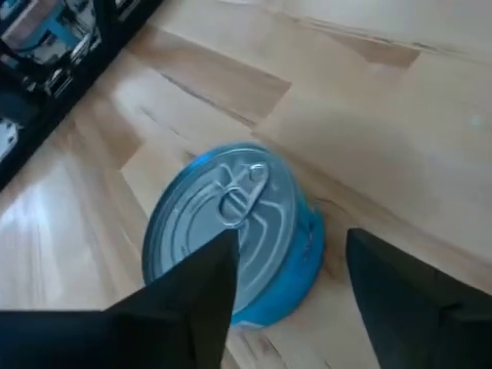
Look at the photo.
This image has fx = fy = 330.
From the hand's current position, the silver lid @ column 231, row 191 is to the left.
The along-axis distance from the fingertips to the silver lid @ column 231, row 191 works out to 5.3 centimetres.
